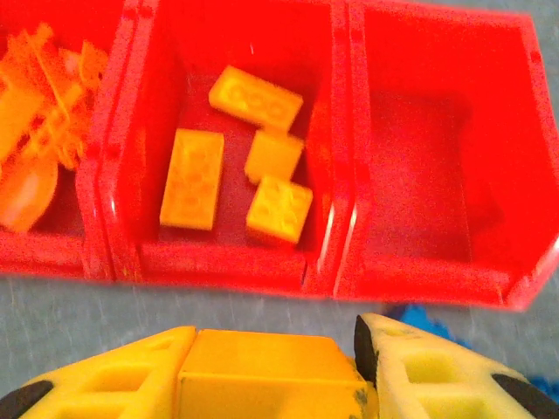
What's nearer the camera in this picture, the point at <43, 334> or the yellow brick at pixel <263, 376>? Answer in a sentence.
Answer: In the depth comparison of the point at <43, 334> and the yellow brick at pixel <263, 376>, the closer one is the yellow brick at pixel <263, 376>.
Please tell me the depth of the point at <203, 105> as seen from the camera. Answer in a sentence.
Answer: The point at <203, 105> sits 265 millimeters from the camera.
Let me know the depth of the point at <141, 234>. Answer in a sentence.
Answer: By my estimate, the point at <141, 234> is 195 millimeters from the camera.
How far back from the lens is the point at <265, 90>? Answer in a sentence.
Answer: Measured from the camera, the point at <265, 90> is 258 millimeters away.
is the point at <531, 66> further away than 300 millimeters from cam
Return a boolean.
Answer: False
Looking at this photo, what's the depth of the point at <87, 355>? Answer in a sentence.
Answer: The distance from the camera to the point at <87, 355> comes out to 206 millimeters.
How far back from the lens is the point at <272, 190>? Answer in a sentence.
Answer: The scene depth at the point at <272, 190> is 203 millimeters.
